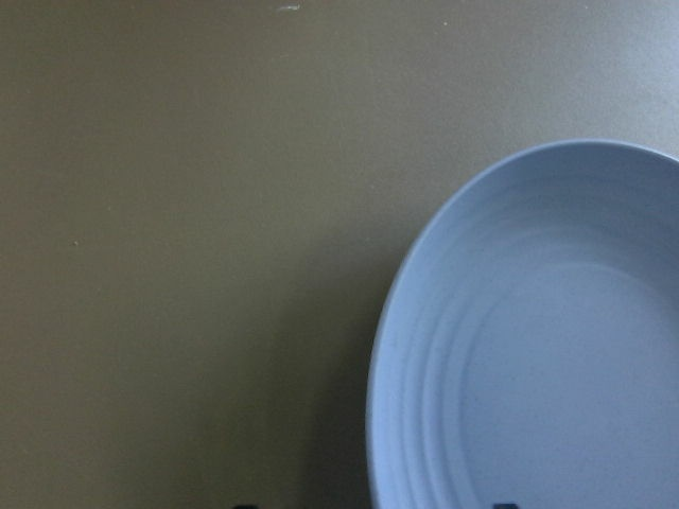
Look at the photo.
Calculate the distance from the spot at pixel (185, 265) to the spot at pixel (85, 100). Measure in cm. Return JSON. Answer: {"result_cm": 7.3}
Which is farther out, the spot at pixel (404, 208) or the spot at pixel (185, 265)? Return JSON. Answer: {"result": "spot at pixel (404, 208)"}
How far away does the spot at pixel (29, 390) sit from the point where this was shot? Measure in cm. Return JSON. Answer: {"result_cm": 15.3}
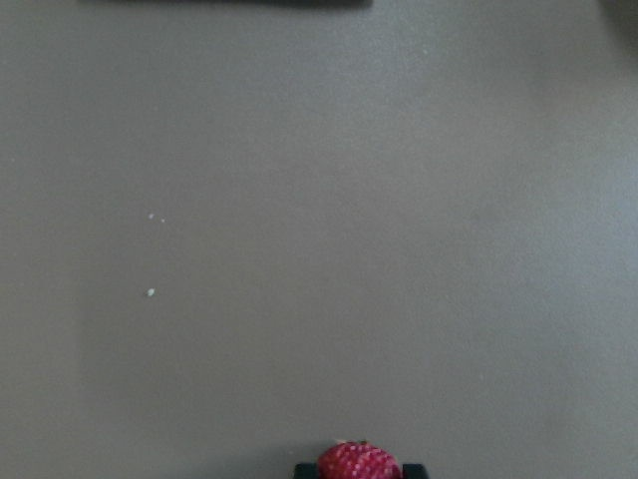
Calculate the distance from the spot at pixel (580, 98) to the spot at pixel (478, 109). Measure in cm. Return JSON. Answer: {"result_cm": 4.1}
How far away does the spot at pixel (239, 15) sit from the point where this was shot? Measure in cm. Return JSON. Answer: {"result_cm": 19.1}
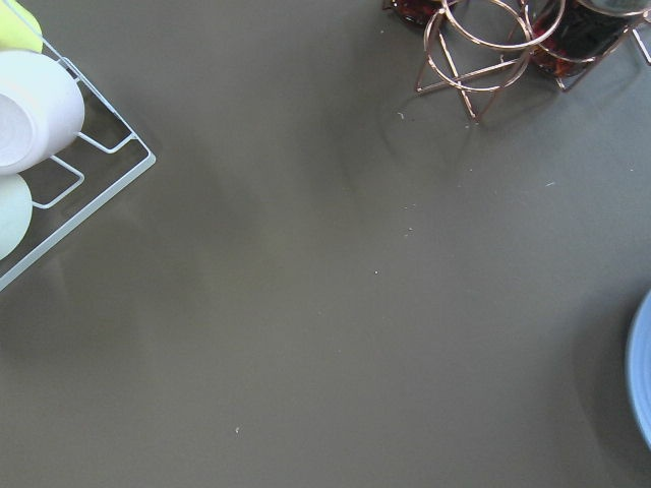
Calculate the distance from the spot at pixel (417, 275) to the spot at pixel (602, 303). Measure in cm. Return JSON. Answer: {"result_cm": 15.9}
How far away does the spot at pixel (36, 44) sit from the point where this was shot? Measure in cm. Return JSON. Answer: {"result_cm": 33.3}
